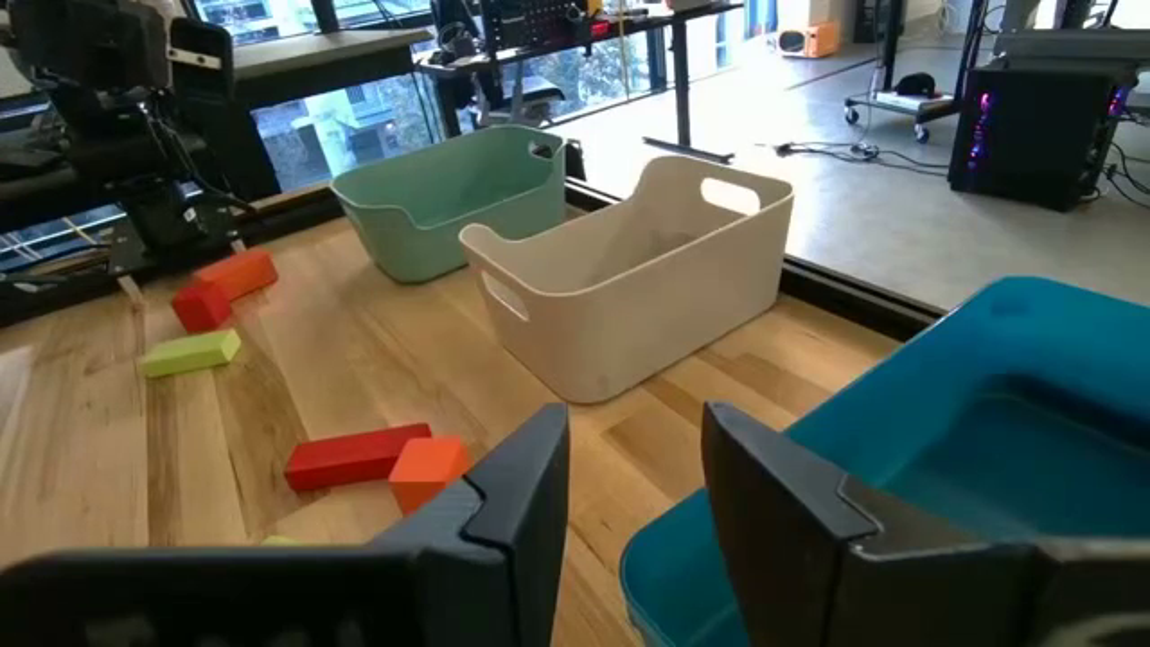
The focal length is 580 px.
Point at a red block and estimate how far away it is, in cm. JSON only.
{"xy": [349, 459], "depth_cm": 31.7}
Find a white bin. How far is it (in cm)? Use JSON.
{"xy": [617, 290], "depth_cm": 30.7}
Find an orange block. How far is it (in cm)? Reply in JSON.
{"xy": [433, 464], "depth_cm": 28.0}
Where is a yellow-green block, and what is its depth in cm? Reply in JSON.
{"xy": [202, 351], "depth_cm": 43.7}
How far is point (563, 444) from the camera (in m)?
0.089
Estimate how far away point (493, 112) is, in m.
3.193
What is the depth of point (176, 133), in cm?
57.4
